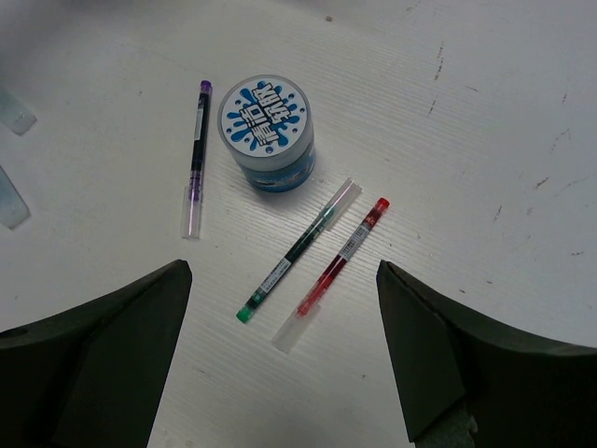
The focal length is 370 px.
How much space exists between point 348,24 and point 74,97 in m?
0.266

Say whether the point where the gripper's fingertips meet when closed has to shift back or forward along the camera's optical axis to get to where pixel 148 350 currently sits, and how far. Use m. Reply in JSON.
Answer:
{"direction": "back", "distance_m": 0.040}

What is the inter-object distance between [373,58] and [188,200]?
20.6 centimetres

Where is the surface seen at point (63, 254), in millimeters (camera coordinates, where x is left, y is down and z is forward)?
(201, 21, 309)

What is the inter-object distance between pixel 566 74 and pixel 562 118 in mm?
42

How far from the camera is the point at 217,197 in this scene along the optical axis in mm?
309

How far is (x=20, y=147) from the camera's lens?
1.096 feet

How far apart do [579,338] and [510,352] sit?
0.272 m

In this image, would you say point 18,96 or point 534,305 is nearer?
point 534,305

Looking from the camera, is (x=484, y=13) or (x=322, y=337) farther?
(x=484, y=13)

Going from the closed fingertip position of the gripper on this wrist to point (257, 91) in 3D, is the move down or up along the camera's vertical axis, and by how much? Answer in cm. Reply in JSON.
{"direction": "up", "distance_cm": 11.0}

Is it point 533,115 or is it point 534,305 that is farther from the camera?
point 533,115

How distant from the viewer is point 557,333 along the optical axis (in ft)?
0.875

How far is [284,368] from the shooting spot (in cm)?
27.6

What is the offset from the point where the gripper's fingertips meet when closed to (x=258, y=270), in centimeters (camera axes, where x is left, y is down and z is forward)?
(2.6, 1.6, 14.4)

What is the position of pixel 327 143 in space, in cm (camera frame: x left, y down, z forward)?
(-2.5, -7.3, 31.2)

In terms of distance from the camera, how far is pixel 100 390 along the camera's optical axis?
83 mm

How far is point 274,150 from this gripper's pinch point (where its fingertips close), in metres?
0.112

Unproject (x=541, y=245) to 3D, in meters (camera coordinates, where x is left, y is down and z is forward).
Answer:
(-0.189, 0.012, 0.281)

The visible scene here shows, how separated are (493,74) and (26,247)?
1.419 ft

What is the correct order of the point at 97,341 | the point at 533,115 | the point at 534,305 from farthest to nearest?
1. the point at 533,115
2. the point at 534,305
3. the point at 97,341

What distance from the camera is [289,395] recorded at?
0.892 ft

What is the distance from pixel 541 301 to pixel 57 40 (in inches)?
19.35

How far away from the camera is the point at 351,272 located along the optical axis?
11.31 inches

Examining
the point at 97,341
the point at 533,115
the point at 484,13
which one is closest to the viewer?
the point at 97,341

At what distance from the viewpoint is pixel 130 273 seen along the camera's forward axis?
30.1 cm

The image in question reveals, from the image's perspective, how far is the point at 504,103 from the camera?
308 millimetres
